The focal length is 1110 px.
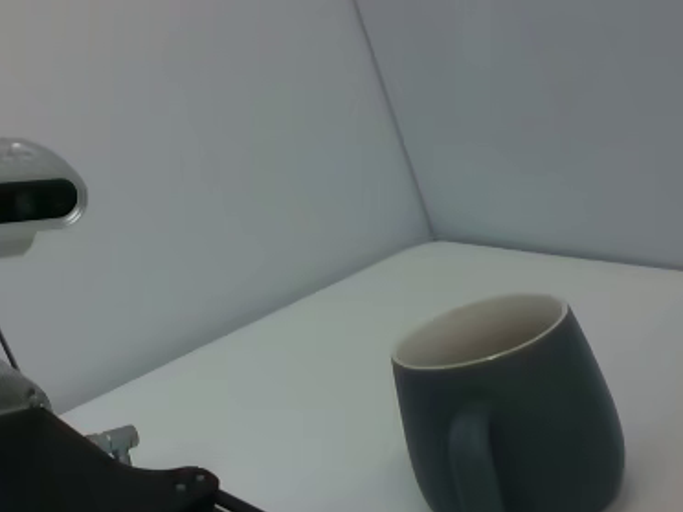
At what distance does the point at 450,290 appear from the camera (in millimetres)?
836

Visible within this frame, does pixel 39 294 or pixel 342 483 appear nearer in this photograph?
pixel 342 483

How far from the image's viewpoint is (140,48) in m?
0.859

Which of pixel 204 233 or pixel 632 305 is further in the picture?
pixel 204 233

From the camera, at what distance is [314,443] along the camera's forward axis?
0.646m

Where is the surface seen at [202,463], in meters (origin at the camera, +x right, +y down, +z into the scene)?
(-0.085, 0.127, 0.669)

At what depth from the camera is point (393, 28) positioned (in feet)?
2.907

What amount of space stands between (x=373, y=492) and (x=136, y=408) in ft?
0.978

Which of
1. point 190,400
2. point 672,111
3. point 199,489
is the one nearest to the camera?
point 199,489

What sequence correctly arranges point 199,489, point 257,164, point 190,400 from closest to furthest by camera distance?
point 199,489, point 190,400, point 257,164

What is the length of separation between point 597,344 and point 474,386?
8.62 inches

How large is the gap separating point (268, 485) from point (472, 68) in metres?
0.360

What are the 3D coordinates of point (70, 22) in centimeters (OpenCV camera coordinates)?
(-20.1, -17.2, 83.2)

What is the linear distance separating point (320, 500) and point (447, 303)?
26.8 cm

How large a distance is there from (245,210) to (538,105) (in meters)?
0.265

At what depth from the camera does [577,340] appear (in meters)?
0.474

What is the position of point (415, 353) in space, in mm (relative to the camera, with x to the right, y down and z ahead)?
(35, 45, 516)

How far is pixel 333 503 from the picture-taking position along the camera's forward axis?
56.4cm

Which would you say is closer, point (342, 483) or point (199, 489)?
point (199, 489)

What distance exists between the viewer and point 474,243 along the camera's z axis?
3.034 ft

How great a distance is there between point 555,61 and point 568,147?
61 mm

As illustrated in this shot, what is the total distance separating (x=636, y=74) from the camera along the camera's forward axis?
675 mm

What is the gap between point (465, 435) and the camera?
0.450 metres
